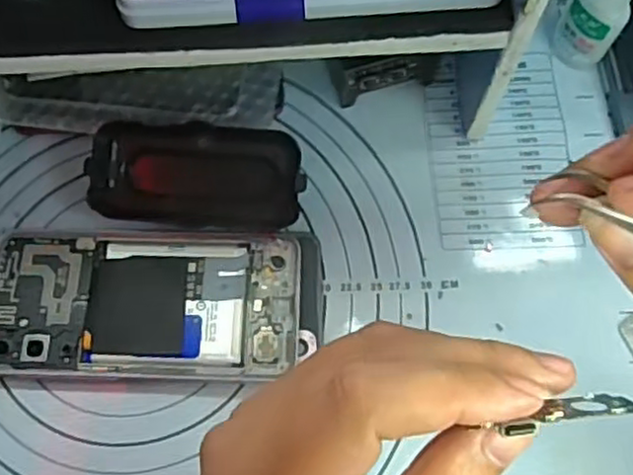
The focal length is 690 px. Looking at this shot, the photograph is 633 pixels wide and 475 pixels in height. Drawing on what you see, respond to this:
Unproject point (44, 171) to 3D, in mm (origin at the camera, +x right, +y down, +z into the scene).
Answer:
(-153, -37, 383)

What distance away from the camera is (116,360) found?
1.106ft

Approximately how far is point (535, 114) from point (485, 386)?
266 millimetres

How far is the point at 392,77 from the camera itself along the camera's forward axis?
1.232ft

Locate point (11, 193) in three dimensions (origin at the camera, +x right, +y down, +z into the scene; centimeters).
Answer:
(-17.1, -2.5, 37.9)

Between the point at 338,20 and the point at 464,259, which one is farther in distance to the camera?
the point at 464,259

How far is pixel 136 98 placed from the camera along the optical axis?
1.249 ft

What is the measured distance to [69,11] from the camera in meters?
0.311

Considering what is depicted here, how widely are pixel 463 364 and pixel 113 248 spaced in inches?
9.23

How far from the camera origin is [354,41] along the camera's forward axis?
1.006ft

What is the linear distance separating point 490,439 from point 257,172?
0.730 ft

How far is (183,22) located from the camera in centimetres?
29.8

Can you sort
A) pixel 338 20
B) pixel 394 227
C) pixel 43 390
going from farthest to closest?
pixel 394 227, pixel 43 390, pixel 338 20

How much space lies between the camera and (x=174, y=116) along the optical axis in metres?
0.376

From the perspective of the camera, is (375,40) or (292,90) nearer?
(375,40)

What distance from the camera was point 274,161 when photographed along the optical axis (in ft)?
1.211

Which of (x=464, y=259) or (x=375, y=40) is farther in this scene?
(x=464, y=259)

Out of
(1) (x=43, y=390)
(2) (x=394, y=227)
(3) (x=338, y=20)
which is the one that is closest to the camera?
(3) (x=338, y=20)

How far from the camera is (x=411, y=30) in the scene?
305 mm

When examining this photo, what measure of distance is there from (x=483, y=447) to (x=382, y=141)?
240 mm

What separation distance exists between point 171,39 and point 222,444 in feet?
0.620

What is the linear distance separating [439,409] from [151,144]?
0.829 ft

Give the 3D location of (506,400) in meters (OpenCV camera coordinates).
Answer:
(0.045, 0.039, 0.169)
